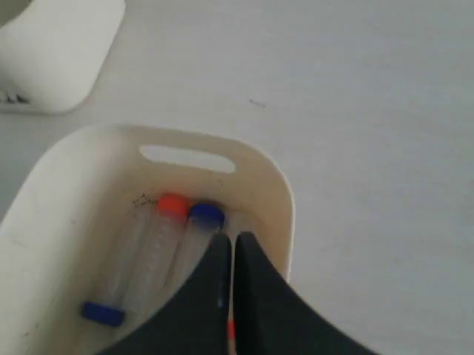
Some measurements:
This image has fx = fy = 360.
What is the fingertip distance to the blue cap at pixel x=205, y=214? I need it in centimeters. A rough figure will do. 23 cm.
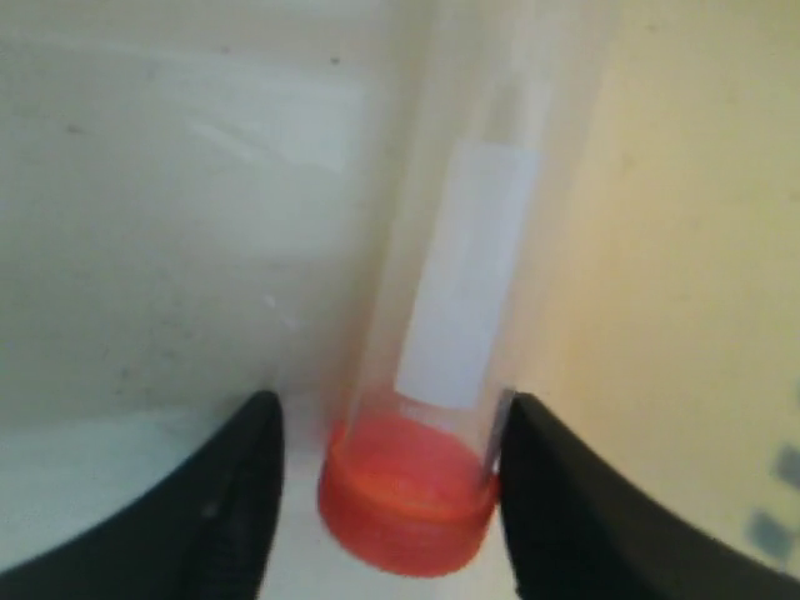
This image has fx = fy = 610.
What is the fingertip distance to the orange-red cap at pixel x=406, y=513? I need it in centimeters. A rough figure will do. 2 cm.
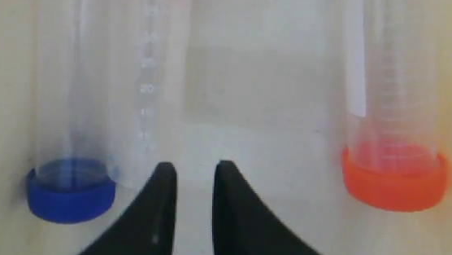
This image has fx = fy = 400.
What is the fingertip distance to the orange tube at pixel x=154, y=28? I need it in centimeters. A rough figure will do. 7 cm.
